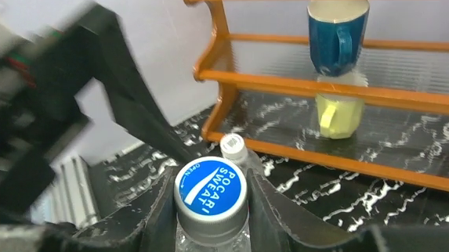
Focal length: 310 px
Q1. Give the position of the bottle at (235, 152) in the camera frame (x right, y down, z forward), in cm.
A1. (2.2, 2.2, 37.3)

